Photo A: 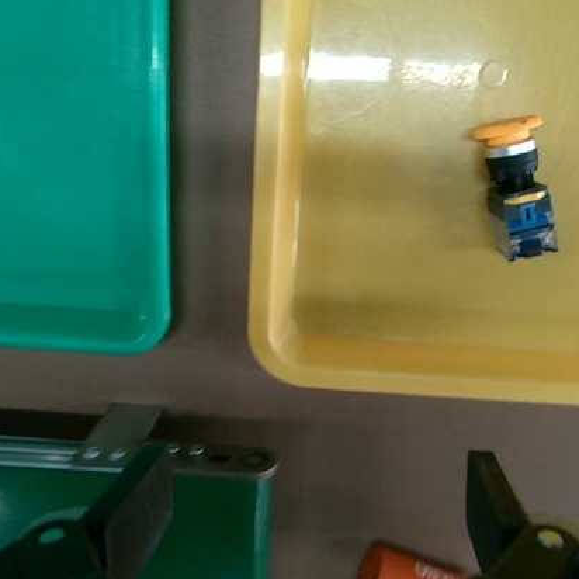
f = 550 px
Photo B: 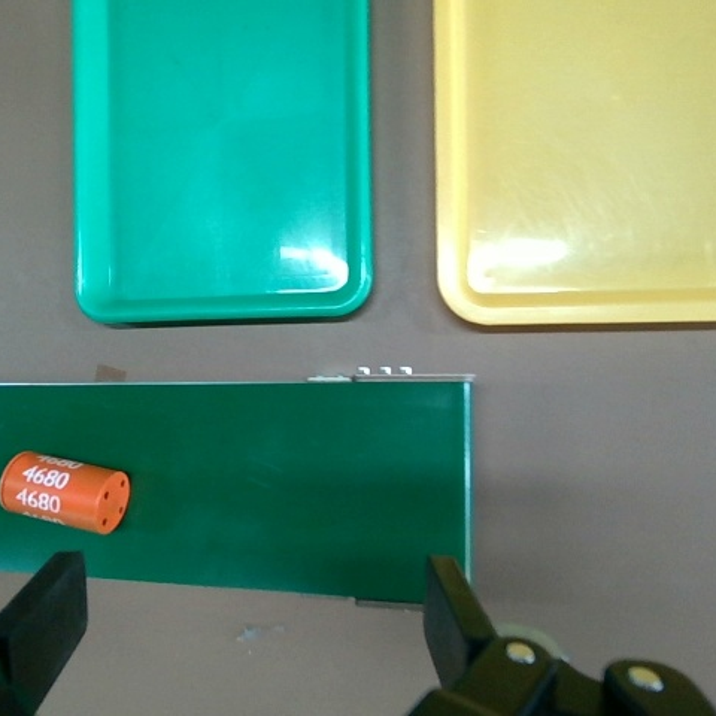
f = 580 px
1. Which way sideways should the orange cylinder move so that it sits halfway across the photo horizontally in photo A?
Left
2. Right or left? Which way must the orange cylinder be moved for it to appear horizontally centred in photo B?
Right
